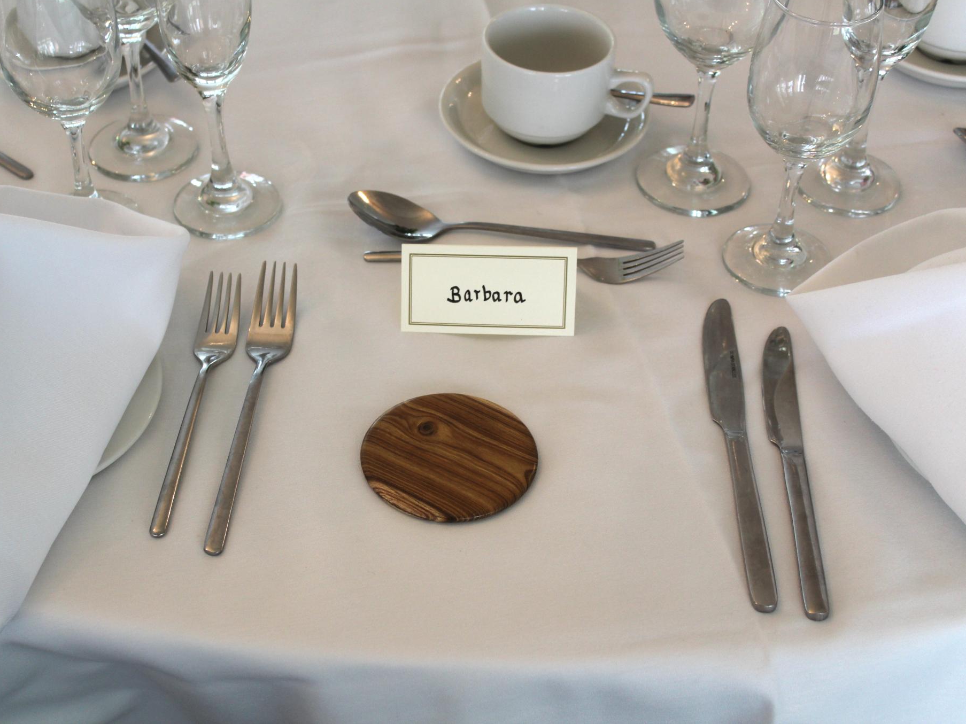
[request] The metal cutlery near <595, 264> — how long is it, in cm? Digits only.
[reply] 18.8
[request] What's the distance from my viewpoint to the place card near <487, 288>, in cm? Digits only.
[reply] 74.1
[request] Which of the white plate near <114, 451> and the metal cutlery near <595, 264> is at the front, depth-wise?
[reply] white plate
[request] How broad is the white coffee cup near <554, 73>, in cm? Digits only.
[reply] 8.8
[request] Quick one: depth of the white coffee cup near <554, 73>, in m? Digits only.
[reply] 0.839
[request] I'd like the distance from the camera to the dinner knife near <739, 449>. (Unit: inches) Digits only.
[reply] 27.0
